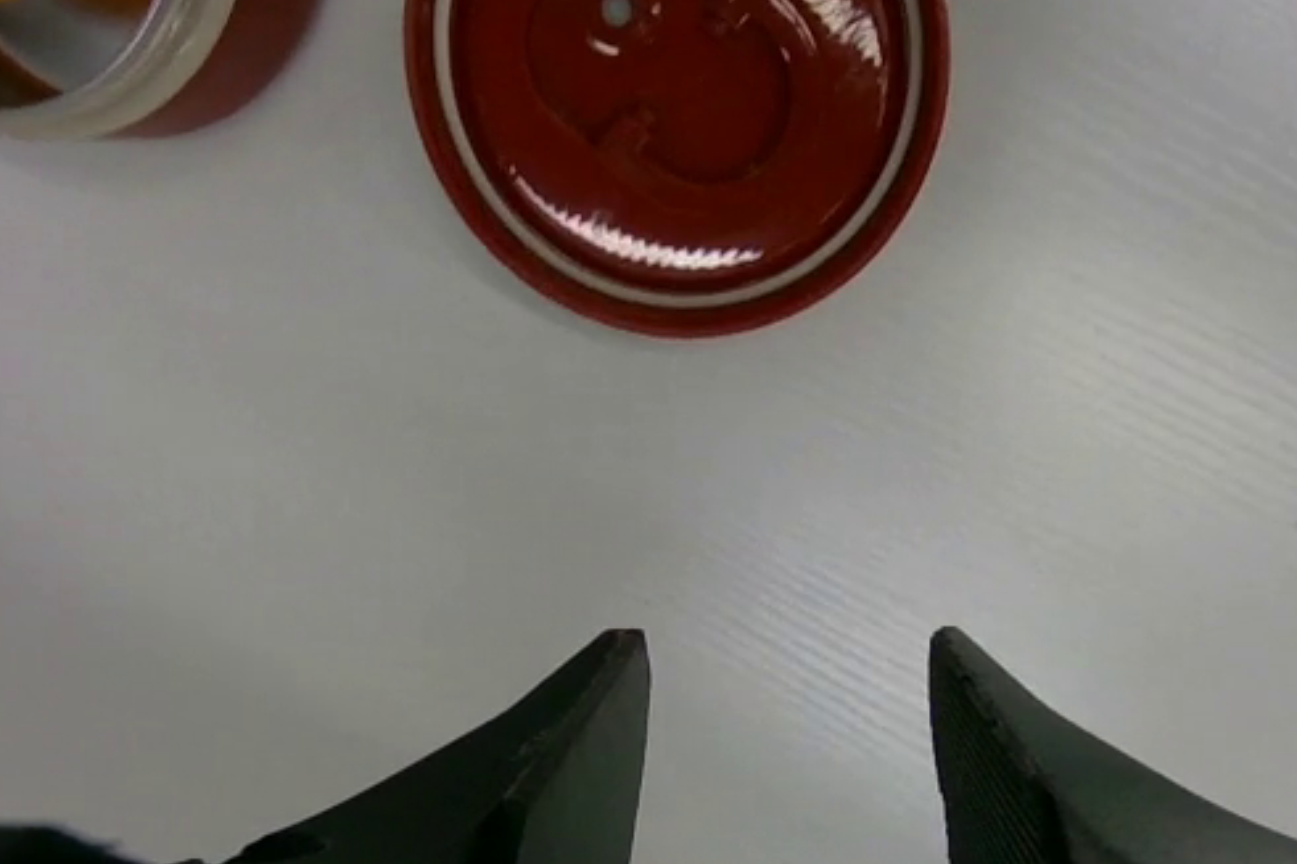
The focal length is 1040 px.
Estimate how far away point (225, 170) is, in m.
0.27
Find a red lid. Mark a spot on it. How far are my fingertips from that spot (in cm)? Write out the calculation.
Where the fingertips would meet: pixel (780, 655), depth ≈ 14.9 cm
Red lid: pixel (682, 85), depth ≈ 23.4 cm
Forward = object depth − fingertip depth = 23.4 − 14.9 = 8.5 cm
Right of the fingertips ≈ -2.2 cm
Down from the fingertips ≈ -11.8 cm
Straight-line distance = √(forward² + right² + down²) = √(8.5² + (-2.2)² + (-11.8)²) = 14.7 cm
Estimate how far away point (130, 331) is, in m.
0.29
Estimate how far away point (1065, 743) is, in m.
0.10
